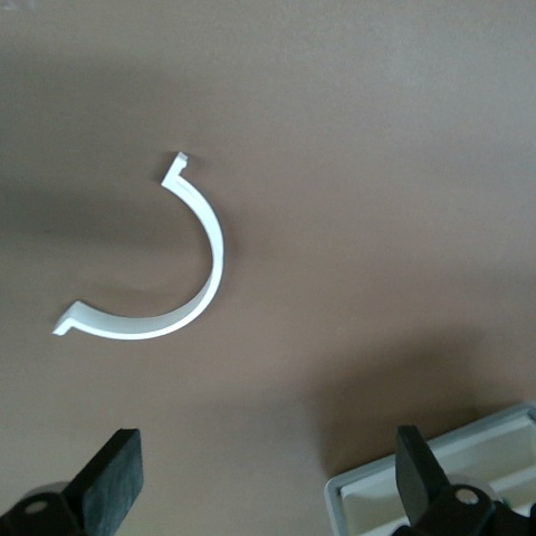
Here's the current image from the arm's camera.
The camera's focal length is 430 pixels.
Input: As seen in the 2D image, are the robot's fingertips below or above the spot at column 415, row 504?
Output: Above.
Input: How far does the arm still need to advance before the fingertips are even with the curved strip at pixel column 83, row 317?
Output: About 8.7 inches.
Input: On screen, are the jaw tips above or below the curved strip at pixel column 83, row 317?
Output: Below.
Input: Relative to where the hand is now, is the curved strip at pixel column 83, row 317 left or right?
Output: Left.
